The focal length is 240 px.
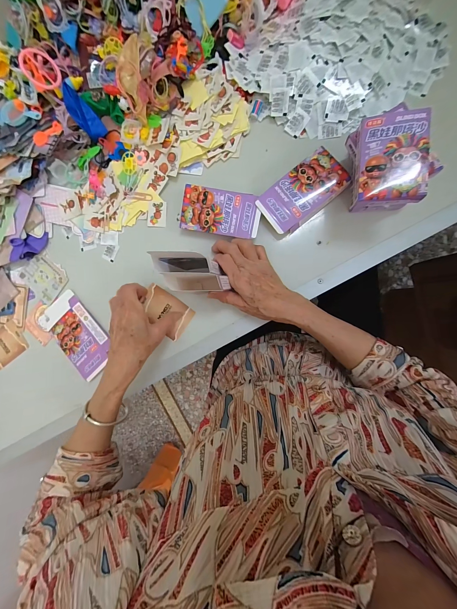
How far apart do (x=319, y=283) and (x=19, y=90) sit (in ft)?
1.899

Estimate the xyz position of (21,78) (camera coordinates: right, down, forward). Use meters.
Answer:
(-0.325, -0.355, 0.369)

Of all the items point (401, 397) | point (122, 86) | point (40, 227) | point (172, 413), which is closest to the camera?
point (401, 397)

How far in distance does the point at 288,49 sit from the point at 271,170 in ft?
0.508

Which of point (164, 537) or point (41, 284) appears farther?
point (41, 284)

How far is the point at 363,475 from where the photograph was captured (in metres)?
0.202

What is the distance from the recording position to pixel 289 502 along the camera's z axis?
18.6cm

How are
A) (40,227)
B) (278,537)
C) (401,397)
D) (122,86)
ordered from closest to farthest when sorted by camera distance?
(278,537), (401,397), (122,86), (40,227)

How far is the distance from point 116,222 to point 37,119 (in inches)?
7.98

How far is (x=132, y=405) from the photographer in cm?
110.5

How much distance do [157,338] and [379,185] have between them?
331 millimetres

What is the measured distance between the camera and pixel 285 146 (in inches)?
14.05

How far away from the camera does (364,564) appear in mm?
138

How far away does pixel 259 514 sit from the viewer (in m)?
0.180

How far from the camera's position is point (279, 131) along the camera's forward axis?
1.175 ft

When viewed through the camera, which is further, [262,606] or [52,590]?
[52,590]

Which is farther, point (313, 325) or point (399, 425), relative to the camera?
point (313, 325)

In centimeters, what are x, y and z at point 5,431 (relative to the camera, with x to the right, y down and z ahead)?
(-46.5, 26.6, 49.1)

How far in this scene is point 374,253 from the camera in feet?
1.114

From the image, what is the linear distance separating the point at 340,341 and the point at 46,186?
1.782 ft

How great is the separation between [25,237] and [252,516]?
0.529 metres

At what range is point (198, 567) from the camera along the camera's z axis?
0.155 meters

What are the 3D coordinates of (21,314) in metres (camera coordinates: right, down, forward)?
(-0.384, 0.018, 0.436)
